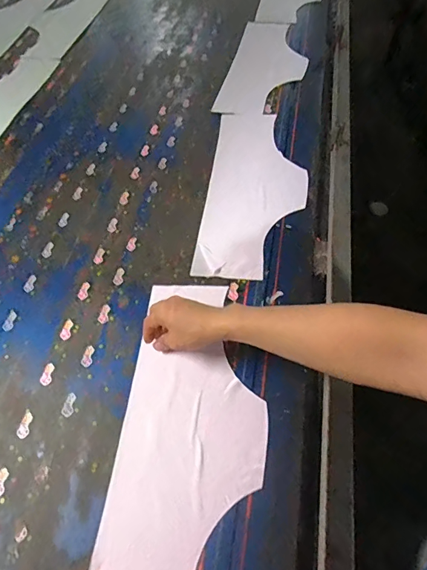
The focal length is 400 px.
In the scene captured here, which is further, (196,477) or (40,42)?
(40,42)

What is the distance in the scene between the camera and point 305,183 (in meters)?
0.797

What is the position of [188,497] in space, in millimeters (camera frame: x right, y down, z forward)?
(-31, 259, 492)

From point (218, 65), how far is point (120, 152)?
1.335 ft

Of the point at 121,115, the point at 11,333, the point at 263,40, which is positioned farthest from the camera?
the point at 263,40

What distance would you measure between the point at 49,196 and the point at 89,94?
37.0cm

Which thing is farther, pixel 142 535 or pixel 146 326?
pixel 146 326

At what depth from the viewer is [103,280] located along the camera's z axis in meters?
0.693

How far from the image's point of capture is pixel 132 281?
2.258ft

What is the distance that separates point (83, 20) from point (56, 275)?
1.030 metres

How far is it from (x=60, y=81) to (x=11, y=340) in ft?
2.561

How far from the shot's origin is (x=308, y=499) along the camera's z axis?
1.664 feet

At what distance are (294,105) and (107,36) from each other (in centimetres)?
66.8

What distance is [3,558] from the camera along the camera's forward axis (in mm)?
468

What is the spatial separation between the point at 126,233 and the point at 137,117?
36.8 cm

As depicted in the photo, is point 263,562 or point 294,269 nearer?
point 263,562

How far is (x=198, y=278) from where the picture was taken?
2.239 ft

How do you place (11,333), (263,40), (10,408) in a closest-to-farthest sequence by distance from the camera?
(10,408) → (11,333) → (263,40)

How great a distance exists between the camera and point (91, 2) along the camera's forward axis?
1.379 metres

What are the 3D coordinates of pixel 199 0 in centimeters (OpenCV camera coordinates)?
(-4.7, -94.1, 133.4)

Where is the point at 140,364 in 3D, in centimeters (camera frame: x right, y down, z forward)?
(-11.0, 11.9, 60.3)

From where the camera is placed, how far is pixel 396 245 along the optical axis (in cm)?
175.6

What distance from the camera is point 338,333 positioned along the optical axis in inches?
16.81
